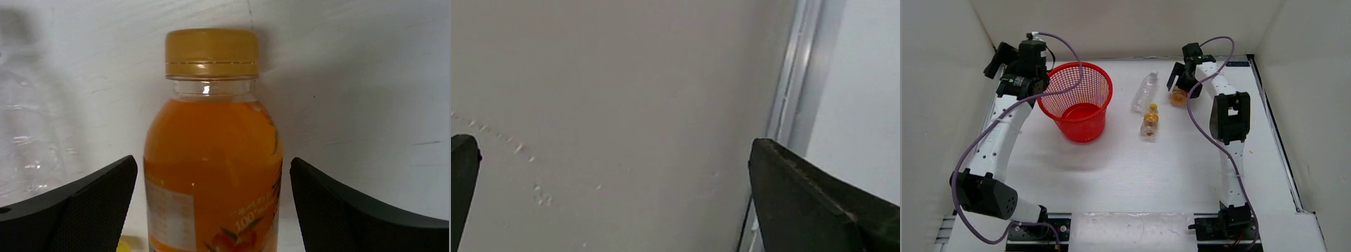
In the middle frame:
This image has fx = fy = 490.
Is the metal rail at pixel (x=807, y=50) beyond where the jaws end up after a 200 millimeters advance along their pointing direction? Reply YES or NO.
YES

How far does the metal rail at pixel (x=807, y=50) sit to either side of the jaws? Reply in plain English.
From here, 187 millimeters right.

